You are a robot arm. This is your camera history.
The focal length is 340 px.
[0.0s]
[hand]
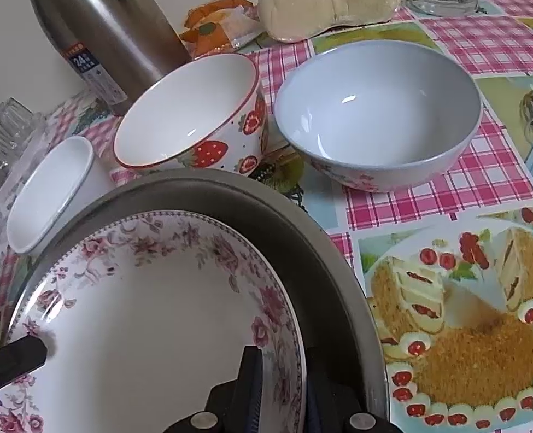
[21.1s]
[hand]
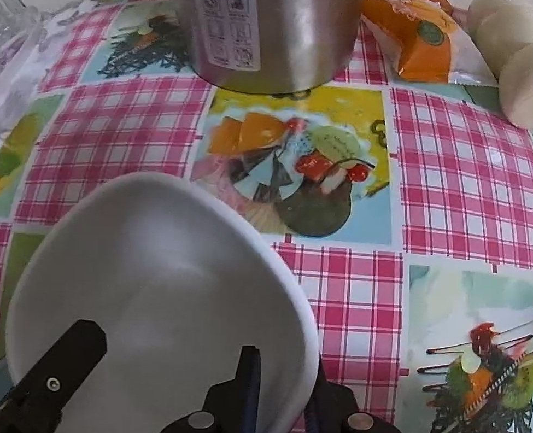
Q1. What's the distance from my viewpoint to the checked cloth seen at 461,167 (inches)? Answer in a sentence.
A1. The checked cloth seen at 461,167 lies at roughly 7.3 in from the camera.

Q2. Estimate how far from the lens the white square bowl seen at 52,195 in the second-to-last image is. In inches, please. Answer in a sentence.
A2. The white square bowl seen at 52,195 in the second-to-last image lies at roughly 11.1 in from the camera.

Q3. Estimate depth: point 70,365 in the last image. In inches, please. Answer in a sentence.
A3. Measured from the camera, point 70,365 in the last image is 3.9 in away.

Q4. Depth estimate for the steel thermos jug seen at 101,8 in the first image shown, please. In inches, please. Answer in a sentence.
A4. The estimated depth of the steel thermos jug seen at 101,8 in the first image shown from the camera is 10.7 in.

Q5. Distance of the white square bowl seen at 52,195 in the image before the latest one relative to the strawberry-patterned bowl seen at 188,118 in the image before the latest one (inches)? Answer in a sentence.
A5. A string stretched from the strawberry-patterned bowl seen at 188,118 in the image before the latest one to the white square bowl seen at 52,195 in the image before the latest one would measure 6.2 in.

